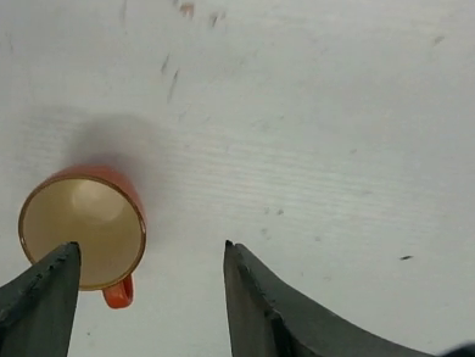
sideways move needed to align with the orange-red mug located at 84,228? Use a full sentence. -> Taken left-right from the claw, the orange-red mug located at 84,228 is located 4.4 cm left.
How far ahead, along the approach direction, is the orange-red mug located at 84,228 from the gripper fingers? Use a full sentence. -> Only counting the approach direction, the orange-red mug located at 84,228 is forward of the fingertip plane by 9.1 cm.
